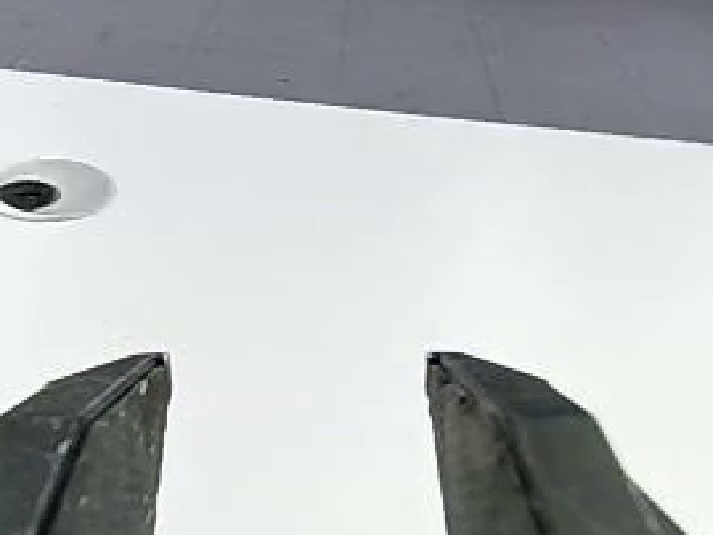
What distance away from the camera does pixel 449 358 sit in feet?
0.321

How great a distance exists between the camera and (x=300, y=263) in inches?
12.54

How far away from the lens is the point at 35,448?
0.219 feet

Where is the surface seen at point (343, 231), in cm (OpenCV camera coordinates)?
(-0.6, -1.5, 34.0)

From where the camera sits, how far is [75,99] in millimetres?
419

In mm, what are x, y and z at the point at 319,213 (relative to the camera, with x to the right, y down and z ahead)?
(-16, -23, 350)

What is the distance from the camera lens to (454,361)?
0.096m

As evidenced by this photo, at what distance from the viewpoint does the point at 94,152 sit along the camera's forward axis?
37.5cm

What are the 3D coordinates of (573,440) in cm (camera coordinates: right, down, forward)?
(1.9, 1.5, 6.9)

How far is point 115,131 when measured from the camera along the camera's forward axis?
15.47 inches

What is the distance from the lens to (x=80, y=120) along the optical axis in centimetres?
40.1

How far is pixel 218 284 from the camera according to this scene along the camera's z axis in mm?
302
